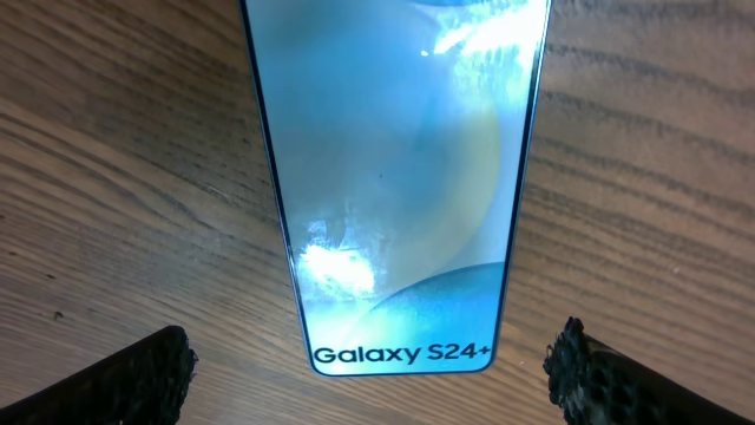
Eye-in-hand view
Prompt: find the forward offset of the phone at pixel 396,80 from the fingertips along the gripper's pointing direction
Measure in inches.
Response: ~1.4 inches

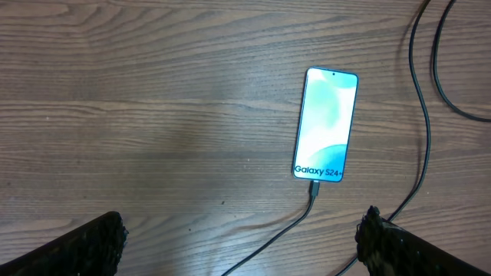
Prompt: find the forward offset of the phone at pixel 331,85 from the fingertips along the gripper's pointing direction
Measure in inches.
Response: ~10.9 inches

